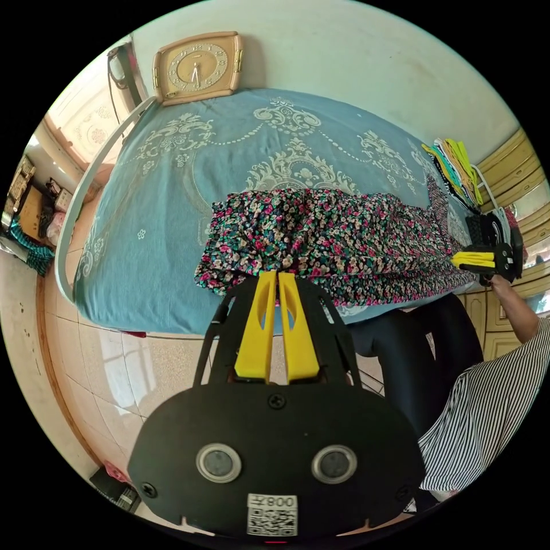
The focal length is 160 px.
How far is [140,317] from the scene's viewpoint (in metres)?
0.31

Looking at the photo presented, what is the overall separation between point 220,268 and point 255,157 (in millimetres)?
371

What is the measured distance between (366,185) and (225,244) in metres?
0.50

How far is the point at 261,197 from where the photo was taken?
325mm

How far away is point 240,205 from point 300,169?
0.818ft

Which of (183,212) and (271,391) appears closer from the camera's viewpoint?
(271,391)

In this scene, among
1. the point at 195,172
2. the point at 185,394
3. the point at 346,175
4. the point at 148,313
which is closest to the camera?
the point at 185,394

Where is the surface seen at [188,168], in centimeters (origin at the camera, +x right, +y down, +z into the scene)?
(-26.7, -33.6, 37.3)

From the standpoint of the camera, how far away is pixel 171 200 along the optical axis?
1.157ft

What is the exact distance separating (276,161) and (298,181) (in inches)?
4.06

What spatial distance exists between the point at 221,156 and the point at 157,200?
0.766 ft

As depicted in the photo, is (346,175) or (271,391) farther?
(346,175)

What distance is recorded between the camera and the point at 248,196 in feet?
1.08

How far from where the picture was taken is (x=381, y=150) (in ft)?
1.67

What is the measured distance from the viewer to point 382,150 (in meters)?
0.51

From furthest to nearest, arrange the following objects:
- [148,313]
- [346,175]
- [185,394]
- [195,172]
[346,175]
[195,172]
[148,313]
[185,394]

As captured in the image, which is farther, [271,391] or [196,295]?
[196,295]

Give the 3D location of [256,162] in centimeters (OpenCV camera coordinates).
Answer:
(-6.3, -35.1, 40.6)

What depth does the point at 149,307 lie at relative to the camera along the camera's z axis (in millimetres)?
315

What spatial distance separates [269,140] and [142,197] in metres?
0.45

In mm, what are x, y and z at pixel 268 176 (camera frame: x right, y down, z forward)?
(-24, -295, 404)

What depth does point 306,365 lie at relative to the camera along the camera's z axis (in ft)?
0.21

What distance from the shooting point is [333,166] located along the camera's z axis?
0.44 metres
